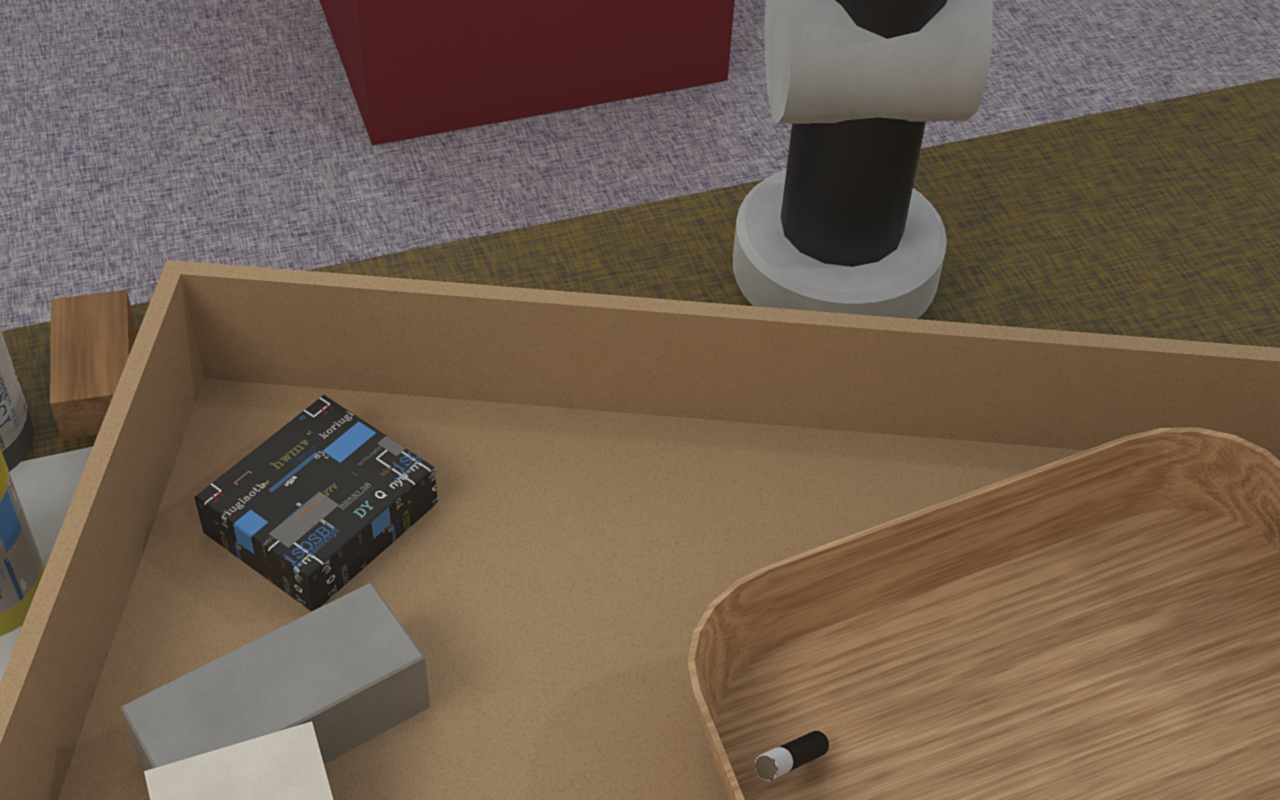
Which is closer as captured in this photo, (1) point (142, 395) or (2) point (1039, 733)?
(2) point (1039, 733)

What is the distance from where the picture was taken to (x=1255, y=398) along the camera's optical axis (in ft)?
2.635

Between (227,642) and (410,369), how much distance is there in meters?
0.165

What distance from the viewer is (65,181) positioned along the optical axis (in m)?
1.970

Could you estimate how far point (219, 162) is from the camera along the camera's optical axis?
2.002m

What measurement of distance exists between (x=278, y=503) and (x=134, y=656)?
0.090m

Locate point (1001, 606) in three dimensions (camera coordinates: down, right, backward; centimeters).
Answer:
(8.9, 15.6, -73.1)

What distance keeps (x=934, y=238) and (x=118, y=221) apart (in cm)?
128.0

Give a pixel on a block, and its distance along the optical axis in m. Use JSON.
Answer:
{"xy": [291, 685], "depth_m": 0.686}

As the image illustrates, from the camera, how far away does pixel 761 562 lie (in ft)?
2.577

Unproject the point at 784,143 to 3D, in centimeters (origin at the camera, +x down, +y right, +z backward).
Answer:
(-31.2, 17.6, -206.1)

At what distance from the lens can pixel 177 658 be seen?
74.0cm

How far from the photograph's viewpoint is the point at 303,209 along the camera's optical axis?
1.951 metres

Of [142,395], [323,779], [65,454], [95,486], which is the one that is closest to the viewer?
[323,779]

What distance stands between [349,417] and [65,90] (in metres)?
1.457

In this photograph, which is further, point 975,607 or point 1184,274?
point 1184,274

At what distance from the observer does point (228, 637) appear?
2.453 ft

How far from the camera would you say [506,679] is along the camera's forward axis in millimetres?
738
